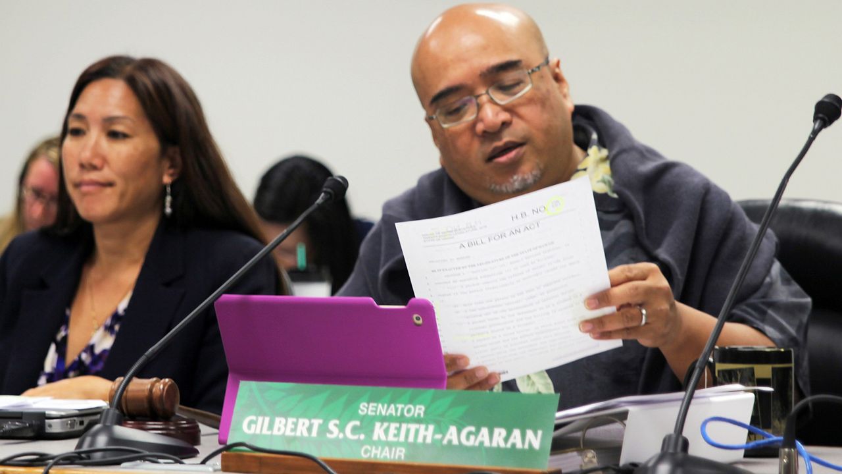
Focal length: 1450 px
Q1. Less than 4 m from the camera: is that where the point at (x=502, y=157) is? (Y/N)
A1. Y

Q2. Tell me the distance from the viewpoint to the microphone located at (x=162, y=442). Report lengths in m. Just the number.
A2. 1.46

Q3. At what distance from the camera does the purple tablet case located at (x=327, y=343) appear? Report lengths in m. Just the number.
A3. 1.42

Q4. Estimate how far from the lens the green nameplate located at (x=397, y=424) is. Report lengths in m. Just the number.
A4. 1.32

